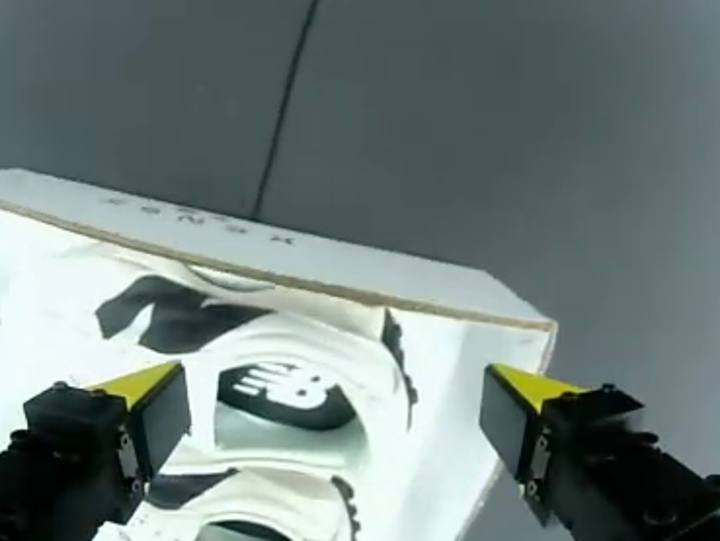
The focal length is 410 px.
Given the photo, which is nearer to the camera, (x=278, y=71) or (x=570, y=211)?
(x=278, y=71)

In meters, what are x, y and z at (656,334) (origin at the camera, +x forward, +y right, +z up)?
(0.304, 0.270, -0.068)

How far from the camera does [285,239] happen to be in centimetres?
23.5

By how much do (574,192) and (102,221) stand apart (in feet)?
0.984

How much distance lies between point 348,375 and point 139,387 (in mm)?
115

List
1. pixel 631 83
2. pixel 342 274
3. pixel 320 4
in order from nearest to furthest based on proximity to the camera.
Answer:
1. pixel 342 274
2. pixel 320 4
3. pixel 631 83

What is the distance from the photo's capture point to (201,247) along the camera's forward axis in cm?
17.7

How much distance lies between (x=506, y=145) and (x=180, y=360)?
0.237 meters

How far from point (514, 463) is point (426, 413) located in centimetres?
21.6

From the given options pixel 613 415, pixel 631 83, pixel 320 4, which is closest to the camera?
pixel 613 415

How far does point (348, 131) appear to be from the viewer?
0.821 feet

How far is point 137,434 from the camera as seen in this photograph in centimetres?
7.7

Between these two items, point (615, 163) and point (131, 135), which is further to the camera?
point (615, 163)

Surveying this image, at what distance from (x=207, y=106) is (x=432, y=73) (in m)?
0.150

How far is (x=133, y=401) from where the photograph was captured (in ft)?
0.260

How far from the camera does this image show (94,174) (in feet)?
0.807

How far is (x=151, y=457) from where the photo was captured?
8.3cm

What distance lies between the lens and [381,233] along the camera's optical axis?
26.7 cm

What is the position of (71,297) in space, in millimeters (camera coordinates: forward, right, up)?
(207, -175, -22)

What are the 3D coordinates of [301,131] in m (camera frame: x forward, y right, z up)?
(0.249, -0.037, 0.087)

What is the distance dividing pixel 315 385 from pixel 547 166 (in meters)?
0.212

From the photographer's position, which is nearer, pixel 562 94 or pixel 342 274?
pixel 342 274

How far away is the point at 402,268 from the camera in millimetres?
231
